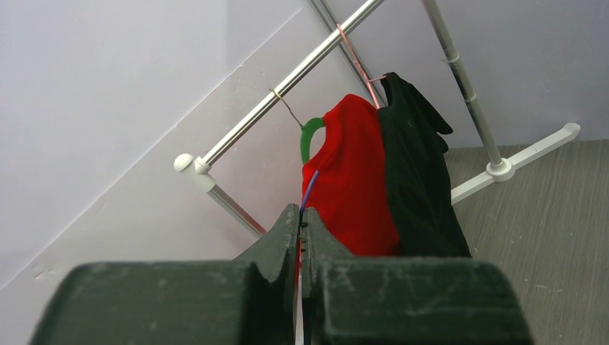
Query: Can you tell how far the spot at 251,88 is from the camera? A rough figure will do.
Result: Roughly 72 cm
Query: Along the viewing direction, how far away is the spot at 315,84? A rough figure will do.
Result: Roughly 84 cm
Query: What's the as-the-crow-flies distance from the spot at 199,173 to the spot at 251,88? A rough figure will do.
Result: Roughly 34 cm
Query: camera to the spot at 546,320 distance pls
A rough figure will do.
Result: Roughly 52 cm
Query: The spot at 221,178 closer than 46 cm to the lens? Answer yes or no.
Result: No
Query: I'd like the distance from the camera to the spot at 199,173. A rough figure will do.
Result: Roughly 44 cm
